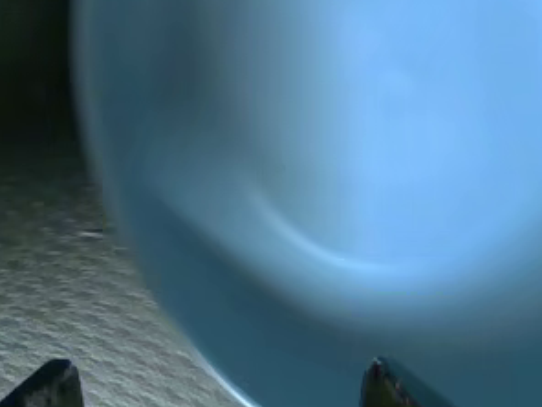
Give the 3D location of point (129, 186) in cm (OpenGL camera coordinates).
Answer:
(-3.9, 0.5, -15.9)

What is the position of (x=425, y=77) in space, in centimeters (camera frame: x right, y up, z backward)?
(4.9, 4.1, -19.5)

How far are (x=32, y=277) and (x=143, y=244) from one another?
30 mm

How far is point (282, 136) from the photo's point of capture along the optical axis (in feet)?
0.578

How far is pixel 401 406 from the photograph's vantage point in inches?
3.17

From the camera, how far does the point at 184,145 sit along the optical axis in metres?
0.164

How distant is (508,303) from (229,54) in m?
0.118

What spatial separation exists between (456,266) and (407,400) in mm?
128

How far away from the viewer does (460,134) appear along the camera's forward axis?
20.1cm

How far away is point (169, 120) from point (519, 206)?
0.124 m

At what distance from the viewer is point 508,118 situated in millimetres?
208

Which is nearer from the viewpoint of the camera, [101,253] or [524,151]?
[101,253]

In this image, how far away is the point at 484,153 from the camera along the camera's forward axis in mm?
205

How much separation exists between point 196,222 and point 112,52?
0.170 ft

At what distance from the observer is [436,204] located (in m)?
0.198

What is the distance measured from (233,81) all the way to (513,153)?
0.338 feet

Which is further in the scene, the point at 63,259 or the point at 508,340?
the point at 508,340

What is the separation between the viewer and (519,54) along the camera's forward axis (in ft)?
0.686

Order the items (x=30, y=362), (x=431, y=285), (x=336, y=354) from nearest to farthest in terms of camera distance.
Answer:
(x=30, y=362) → (x=336, y=354) → (x=431, y=285)

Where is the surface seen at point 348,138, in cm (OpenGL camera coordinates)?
(2.3, 2.0, -18.5)

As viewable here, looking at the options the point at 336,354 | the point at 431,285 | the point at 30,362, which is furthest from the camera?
the point at 431,285

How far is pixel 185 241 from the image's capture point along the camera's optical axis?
0.165 meters

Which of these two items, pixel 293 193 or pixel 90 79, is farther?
pixel 293 193
